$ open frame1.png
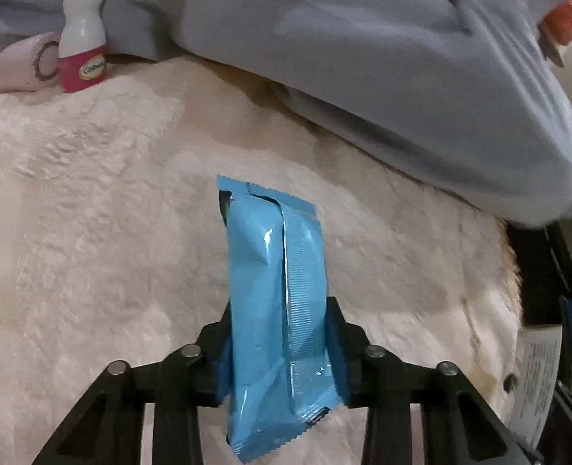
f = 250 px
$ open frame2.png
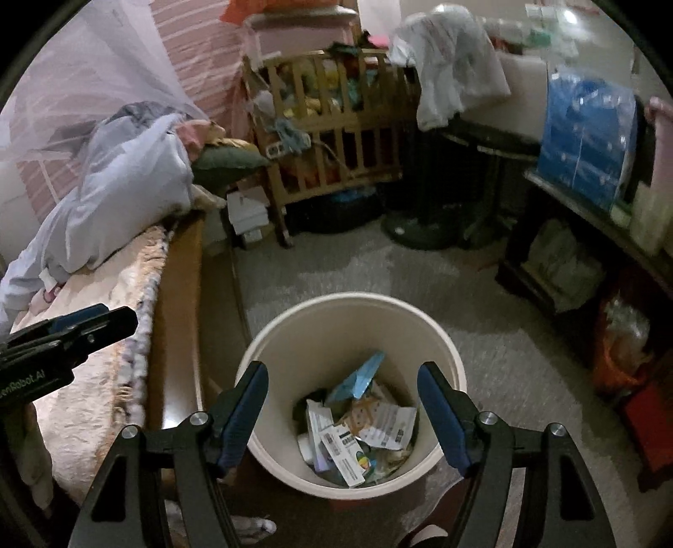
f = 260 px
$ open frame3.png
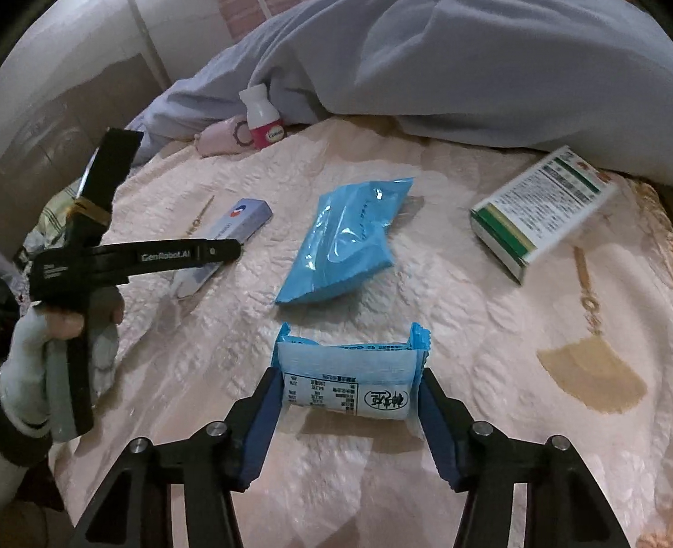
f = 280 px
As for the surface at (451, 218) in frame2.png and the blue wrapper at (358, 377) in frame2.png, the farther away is the surface at (451, 218) in frame2.png.
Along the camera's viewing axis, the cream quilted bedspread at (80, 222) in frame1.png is 0.108 m out.
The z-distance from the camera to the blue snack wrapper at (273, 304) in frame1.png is 0.090 m.
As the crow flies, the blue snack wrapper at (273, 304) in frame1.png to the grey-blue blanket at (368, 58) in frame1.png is 0.135 m.
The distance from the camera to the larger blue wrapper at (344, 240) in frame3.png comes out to 0.172 m.
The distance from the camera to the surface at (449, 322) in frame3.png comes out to 0.140 m.
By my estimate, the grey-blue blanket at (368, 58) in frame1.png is 0.111 m from the camera.
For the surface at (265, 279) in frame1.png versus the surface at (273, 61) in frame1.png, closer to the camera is the surface at (265, 279) in frame1.png.
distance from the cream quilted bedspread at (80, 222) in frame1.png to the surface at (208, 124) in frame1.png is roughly 0.108 m
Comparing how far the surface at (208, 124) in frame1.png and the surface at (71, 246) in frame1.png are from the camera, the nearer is the surface at (71, 246) in frame1.png.
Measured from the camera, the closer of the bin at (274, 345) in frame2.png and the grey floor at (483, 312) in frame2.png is the bin.
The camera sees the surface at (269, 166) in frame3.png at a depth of 0.316 m.
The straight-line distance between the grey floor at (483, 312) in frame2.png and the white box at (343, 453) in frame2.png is 0.665 m.
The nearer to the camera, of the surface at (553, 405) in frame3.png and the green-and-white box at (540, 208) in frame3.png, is the surface at (553, 405) in frame3.png.
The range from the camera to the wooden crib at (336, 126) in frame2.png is 0.873 m.
